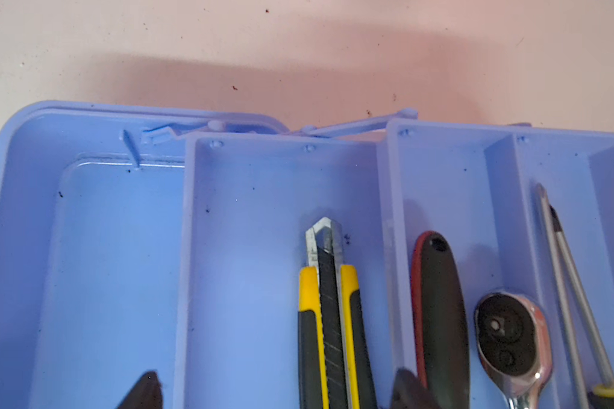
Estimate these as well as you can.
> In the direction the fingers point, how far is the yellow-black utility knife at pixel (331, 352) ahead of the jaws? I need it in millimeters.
67 millimeters
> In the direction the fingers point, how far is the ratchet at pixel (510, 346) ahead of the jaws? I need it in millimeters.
47 millimeters
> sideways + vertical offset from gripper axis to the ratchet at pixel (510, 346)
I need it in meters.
Right: 0.095 meters, then down: 0.042 meters
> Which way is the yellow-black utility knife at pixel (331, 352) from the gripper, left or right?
Right
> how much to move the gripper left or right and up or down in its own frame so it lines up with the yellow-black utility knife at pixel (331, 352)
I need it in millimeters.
Right: 30 millimeters, then down: 68 millimeters
